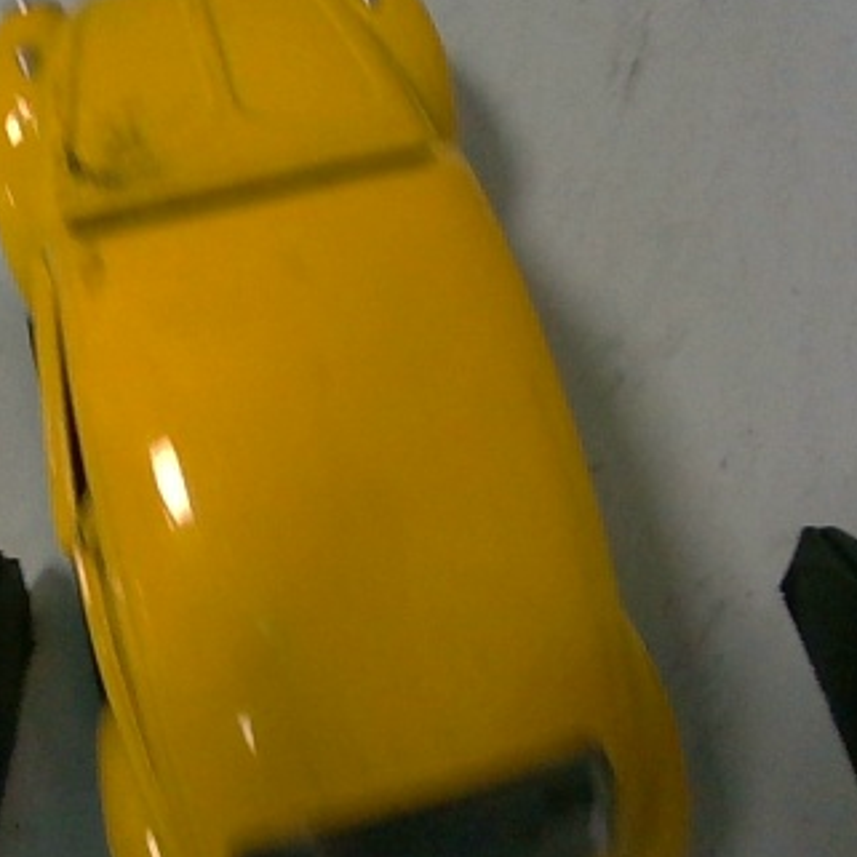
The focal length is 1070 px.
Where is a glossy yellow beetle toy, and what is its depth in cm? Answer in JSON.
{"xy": [316, 484], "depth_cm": 8.0}
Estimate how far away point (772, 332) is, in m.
0.124
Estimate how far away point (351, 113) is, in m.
0.094
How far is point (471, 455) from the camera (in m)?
0.083
